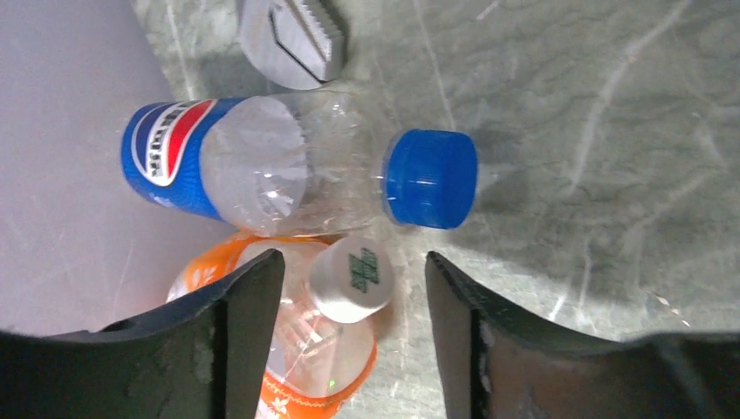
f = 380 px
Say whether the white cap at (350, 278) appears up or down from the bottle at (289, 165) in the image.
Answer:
down
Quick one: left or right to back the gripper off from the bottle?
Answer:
right
